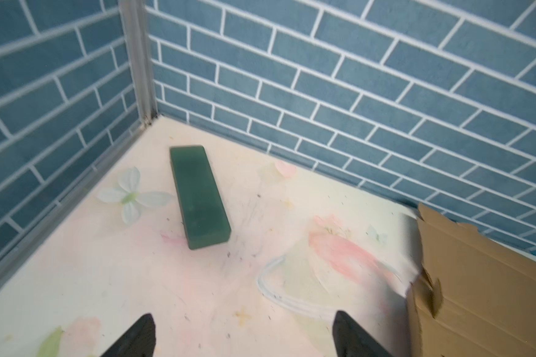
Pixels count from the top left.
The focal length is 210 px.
What's the along-axis gap between the gripper tips and the green block near (199, 197)? -> 256 mm more.
How far left or right should I steer the arm to line up with the green block near (199, 197)? -> 68 mm left, more or less.
